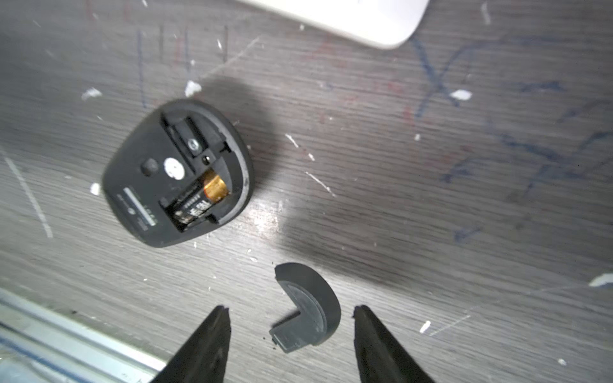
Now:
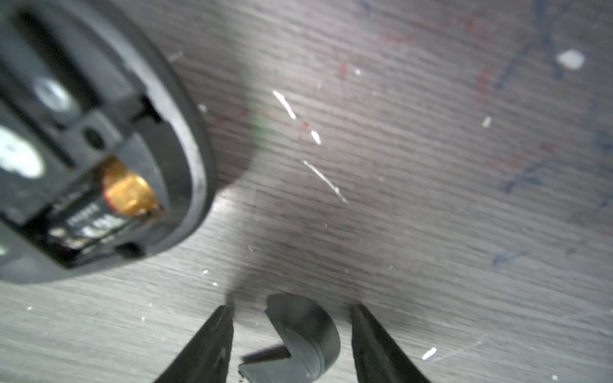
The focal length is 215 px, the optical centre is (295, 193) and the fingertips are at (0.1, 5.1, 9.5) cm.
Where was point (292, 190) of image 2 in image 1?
[300, 190]
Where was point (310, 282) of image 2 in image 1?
[318, 258]
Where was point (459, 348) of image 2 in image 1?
[451, 322]
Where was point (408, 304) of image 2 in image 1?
[395, 276]
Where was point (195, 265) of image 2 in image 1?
[243, 246]
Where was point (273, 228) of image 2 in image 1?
[290, 217]
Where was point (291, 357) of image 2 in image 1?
[301, 314]
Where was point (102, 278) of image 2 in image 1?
[188, 256]
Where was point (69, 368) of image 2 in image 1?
[160, 330]
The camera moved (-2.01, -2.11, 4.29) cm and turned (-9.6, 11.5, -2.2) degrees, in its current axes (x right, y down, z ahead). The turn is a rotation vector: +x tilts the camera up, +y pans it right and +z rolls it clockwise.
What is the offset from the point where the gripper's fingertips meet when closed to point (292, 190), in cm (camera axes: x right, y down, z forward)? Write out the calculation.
In image 1: (300, 190)
Lens distortion: small
Corrected for the turn = (300, 190) rotated by (9.6, -11.5, 2.2) degrees = (257, 152)
Shift in y = 152 − 190 = -38 px
Pixels from centre = 152 − 193 = -41 px
Depth = (focal length × move down − pixels from centre × move ahead) / shift = (215 × (-2.11) − (-41) × 4.29) / (-38) = (-453.65 − (-175.89)) / (-38) = -277.76 / (-38) = 7.3 cm
Right of the camera = (x − centre x) × depth / focal length = (292 − 295) × 7.3 / 215 = -0.1 cm
Down from the camera = (y − centre y) × depth / focal length = (190 − 193) × 7.3 / 215 = -0.1 cm
From the fingertips = (right, down, depth) − fingertips = (-0.1, -0.1, 7.3) − (0.1, 5.1, 9.5) = (-0.2, -5.2, -2.2) cm
Between the fingers? no
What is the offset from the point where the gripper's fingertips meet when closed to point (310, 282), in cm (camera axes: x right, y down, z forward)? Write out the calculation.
In image 1: (318, 258)
Lens distortion: small
Corrected for the turn = (318, 258) rotated by (9.6, -11.5, 2.2) degrees = (273, 220)
Shift in y = 220 − 282 = -62 px
Pixels from centre = 220 − 193 = 27 px
Depth = (focal length × move down − pixels from centre × move ahead) / shift = (215 × (-2.11) − 27 × 4.29) / (-62) = (-453.65 − 115.83) / (-62) = -569.48 / (-62) = 9.2 cm
Right of the camera ≈ 0.6 cm
Down from the camera ≈ 3.6 cm
From the fingertips = (right, down, depth) − fingertips = (0.6, 3.6, 9.2) − (0.1, 5.1, 9.5) = (0.5, -1.5, -0.3) cm
Between the fingers? maybe
